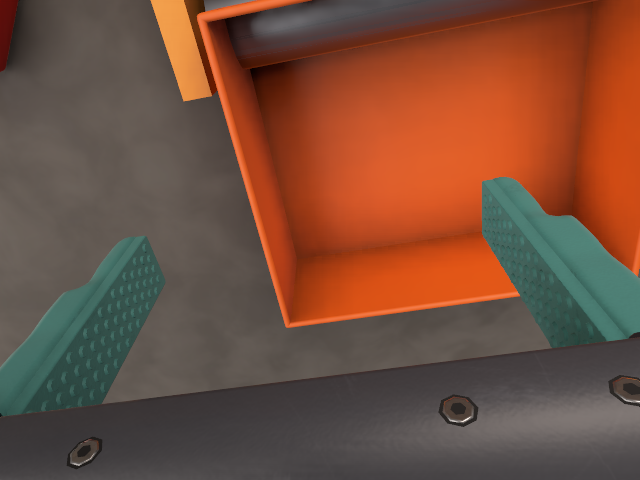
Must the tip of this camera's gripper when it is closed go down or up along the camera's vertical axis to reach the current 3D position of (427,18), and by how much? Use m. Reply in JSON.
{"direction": "up", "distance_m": 0.113}

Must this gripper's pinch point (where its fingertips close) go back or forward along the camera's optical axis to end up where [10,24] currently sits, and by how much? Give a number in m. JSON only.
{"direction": "forward", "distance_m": 0.119}

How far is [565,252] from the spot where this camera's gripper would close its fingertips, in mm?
77

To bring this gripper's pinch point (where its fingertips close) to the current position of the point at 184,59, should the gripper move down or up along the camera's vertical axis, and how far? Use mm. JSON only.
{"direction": "up", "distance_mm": 92}

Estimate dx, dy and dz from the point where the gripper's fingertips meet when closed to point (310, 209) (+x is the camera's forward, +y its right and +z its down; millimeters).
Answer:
(172, -5, -20)

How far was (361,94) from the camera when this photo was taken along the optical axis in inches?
11.19

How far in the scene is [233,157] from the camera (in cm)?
31.9

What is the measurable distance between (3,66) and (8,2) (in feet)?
0.136

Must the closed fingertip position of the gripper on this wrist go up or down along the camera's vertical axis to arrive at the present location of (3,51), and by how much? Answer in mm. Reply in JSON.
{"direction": "up", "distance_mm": 114}

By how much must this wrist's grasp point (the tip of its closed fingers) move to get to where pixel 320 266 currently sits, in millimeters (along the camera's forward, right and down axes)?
(178, 3, 21)

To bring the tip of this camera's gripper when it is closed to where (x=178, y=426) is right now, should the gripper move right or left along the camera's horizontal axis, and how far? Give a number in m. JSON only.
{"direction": "left", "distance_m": 0.017}

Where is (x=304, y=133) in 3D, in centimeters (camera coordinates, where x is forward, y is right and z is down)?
(29.7, -1.0, -7.0)

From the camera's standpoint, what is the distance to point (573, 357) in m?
0.061

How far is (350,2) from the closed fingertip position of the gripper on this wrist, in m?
0.140

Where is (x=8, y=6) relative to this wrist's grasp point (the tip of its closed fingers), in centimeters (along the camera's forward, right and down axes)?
(11.0, -17.9, -13.4)

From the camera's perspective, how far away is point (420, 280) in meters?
0.295

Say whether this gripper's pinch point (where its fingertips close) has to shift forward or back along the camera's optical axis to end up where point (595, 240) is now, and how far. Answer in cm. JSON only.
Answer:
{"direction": "back", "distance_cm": 4.9}

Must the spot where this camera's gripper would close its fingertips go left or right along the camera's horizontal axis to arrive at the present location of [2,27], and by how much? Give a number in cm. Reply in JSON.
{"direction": "left", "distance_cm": 18.5}
